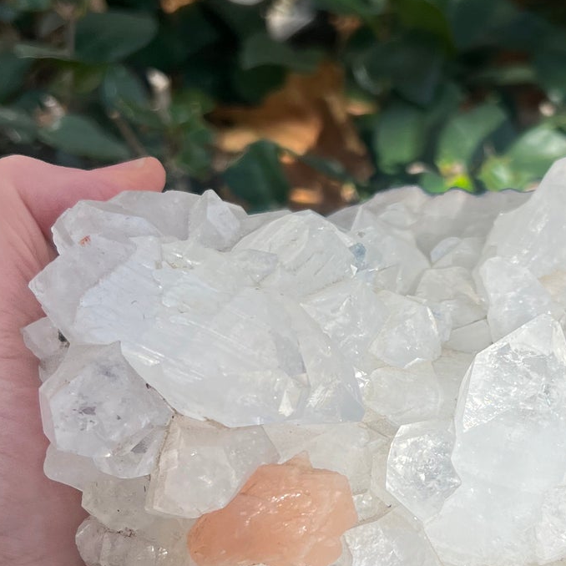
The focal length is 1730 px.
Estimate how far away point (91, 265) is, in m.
0.380
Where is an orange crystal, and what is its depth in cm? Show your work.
Position in the image: (277, 523)
Edge pixels: (190, 553), (353, 497)
Size in pixels = √((353 - 190)² + (553 - 497)²) = 172 px
Physical size ≈ 3.7 cm
Depth = focal length · physical size / size in pixels = 1730 · 3.7 / 172 = 37.2 cm
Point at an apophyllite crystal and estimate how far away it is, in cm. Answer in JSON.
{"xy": [464, 451], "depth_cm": 36.2}
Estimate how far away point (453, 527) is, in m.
0.366
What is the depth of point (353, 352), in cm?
37.9
